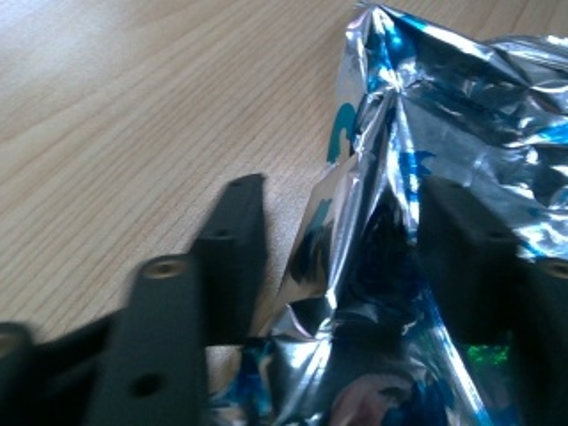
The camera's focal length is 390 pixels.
For the surface at (x=441, y=245) and the foil bag at (x=545, y=151), which is farther from the camera?
Answer: the foil bag at (x=545, y=151)
